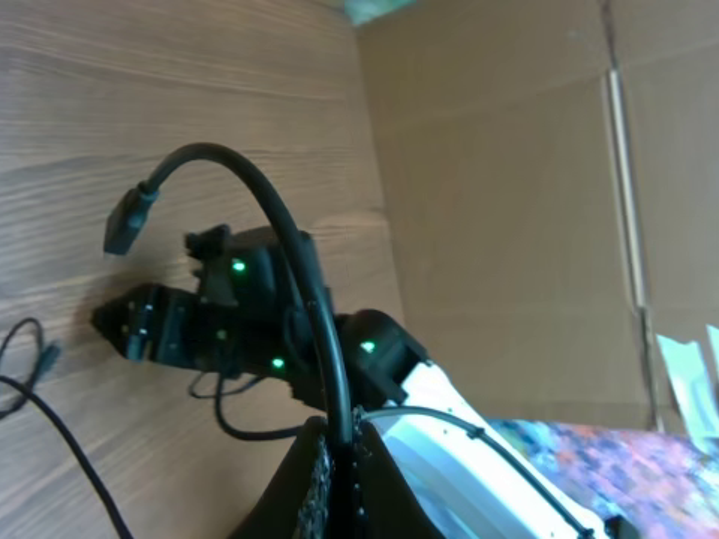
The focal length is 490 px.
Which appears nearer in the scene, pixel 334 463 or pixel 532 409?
pixel 334 463

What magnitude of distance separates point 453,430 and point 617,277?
0.597 m

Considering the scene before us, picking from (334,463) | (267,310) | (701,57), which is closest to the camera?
(334,463)

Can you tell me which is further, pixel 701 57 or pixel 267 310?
pixel 701 57

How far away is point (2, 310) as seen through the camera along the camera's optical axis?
0.415 meters

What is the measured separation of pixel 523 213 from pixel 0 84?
29.82 inches

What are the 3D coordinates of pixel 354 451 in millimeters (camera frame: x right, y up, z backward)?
(-1, -29, -78)

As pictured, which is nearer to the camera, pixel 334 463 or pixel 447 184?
pixel 334 463

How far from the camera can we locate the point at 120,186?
0.517 metres

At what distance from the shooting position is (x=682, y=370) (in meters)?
0.788

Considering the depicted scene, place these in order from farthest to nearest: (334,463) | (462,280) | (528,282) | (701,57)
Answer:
1. (462,280)
2. (528,282)
3. (701,57)
4. (334,463)

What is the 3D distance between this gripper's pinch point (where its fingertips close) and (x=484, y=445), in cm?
28.7

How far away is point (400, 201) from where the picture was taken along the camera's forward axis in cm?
98.3

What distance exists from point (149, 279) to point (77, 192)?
0.117 meters

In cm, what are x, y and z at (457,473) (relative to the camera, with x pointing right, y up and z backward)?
(6.7, -14.0, -33.3)

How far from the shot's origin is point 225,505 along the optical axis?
0.604 metres

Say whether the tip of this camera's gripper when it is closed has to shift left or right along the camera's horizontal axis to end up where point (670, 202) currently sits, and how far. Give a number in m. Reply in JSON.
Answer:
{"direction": "right", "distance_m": 0.478}

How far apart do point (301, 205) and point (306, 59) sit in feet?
0.840

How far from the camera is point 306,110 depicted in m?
0.805

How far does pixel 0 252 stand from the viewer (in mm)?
418

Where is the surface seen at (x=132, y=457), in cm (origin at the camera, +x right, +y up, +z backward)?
(-24.1, -20.0, -50.6)

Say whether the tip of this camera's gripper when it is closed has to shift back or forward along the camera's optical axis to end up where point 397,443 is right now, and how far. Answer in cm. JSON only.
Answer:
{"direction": "forward", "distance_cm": 24.5}

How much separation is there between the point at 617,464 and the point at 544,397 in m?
0.172

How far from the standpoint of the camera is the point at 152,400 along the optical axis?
0.530 metres

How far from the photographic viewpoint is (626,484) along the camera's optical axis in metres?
0.889

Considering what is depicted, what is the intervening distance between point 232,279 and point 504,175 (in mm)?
636

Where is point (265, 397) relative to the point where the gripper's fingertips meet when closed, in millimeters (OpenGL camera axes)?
(-127, -145, -581)
